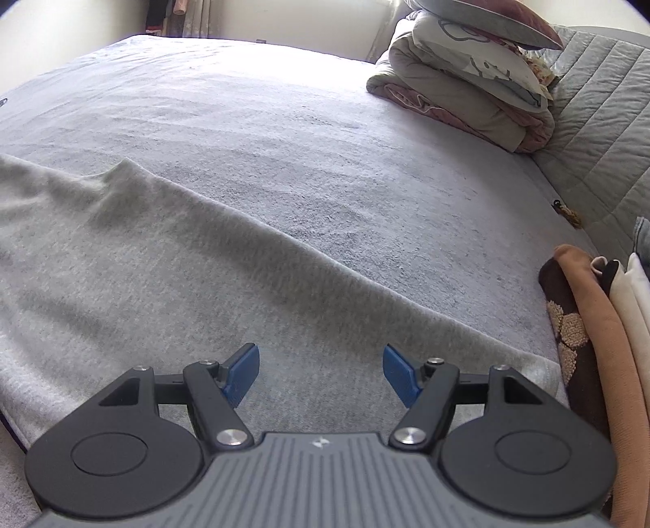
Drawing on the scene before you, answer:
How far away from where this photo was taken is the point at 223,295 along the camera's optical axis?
20.2 centimetres

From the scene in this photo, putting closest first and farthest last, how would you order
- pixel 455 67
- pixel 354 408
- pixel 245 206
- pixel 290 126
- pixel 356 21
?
pixel 354 408 → pixel 245 206 → pixel 290 126 → pixel 455 67 → pixel 356 21

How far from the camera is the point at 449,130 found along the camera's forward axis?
2.065ft

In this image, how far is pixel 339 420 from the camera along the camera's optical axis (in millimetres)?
165

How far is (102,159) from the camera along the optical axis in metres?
0.30

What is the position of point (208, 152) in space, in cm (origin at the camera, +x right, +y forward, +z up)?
(-14.1, 34.1, 15.4)

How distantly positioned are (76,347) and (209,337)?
10.0cm

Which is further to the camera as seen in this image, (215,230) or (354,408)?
(215,230)

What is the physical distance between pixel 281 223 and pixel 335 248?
0.187 ft

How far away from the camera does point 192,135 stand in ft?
1.22

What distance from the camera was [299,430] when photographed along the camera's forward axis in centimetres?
15.7

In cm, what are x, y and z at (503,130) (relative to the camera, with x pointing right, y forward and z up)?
(50.0, 64.4, 39.7)

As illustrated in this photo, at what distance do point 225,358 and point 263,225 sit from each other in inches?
4.07

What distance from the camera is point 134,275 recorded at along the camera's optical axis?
196 millimetres

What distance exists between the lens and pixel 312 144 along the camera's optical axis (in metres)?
0.40

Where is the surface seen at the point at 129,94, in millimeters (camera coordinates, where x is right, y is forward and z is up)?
(-413, 467, 391)

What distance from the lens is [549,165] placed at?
623 mm

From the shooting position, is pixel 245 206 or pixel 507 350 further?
pixel 245 206

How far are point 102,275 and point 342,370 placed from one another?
0.19 meters

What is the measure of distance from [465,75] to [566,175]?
364mm

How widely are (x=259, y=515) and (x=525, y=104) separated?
0.90 m

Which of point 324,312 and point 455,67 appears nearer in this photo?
point 324,312

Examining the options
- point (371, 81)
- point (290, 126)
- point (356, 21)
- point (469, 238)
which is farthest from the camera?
point (356, 21)
